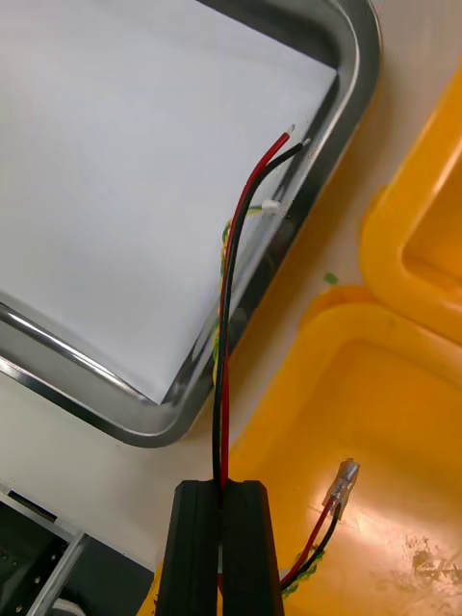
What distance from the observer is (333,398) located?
0.759 feet

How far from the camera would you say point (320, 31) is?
0.164 meters

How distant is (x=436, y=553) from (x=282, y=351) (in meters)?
0.172

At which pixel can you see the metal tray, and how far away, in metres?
(304, 185), 0.171 metres

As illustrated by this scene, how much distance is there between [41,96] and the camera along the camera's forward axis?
212 mm

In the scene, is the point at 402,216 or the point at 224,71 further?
the point at 224,71

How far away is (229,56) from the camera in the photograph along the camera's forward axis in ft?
0.606

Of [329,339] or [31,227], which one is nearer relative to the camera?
[329,339]

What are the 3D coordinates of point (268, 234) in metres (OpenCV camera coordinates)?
(0.022, -0.036, 0.184)

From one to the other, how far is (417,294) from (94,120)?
0.188m

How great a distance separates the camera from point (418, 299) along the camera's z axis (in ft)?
0.468

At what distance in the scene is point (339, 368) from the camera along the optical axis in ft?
0.738

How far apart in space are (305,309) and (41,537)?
0.536m

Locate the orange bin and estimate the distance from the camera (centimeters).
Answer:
[385,403], 22.5 centimeters

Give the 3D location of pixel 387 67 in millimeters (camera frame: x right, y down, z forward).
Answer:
(78, -114, 178)

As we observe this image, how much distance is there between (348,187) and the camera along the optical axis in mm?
197

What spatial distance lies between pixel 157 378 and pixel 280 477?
0.107 metres

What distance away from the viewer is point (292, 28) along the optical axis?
170 millimetres

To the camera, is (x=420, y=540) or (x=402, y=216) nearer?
(x=402, y=216)
